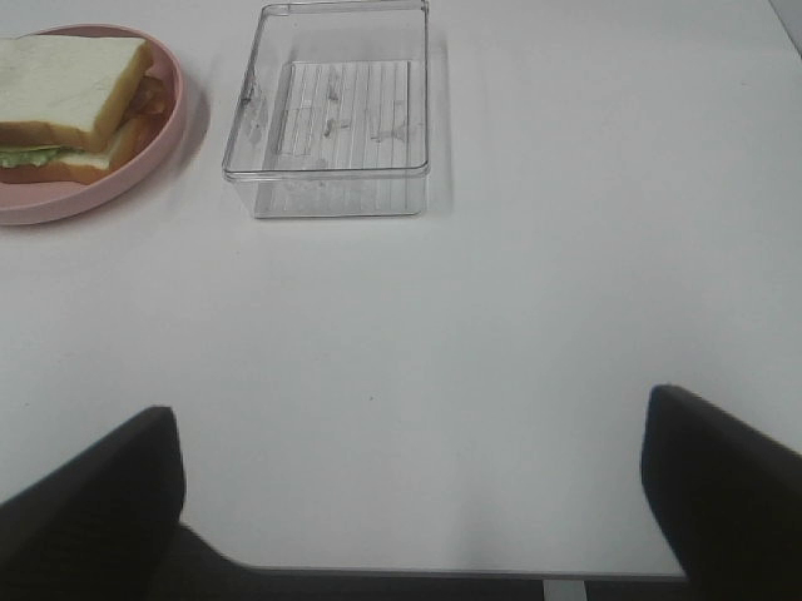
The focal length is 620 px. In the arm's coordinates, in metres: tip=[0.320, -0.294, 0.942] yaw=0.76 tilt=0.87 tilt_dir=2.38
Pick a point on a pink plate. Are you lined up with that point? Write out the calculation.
Pink plate: at (26, 203)
Going straight down, the gripper lands at: (414, 552)
Offset right in the picture ≈ -0.270 m
Offset up in the picture ≈ 0.232 m
Picture right, in the arm's axes = (cos(yaw), sin(yaw)) = (cos(0.76), sin(0.76)) = (0.725, 0.689)
Picture up, in the arm's axes = (-sin(yaw), cos(yaw)) = (-0.689, 0.725)
Move = offset right · picture right + offset up · picture up = -0.270 · (0.725, 0.689) + 0.232 · (-0.689, 0.725) = (-0.356, -0.018) m
Goal = tip + move = (0.320, -0.294) + (-0.356, -0.018) = (-0.036, -0.312) m
Length of the move = √((-0.356)² + (-0.018)²) = 0.356 m
Lined up (within 0.02 m)? 0.356 ≥ 0.02, so no
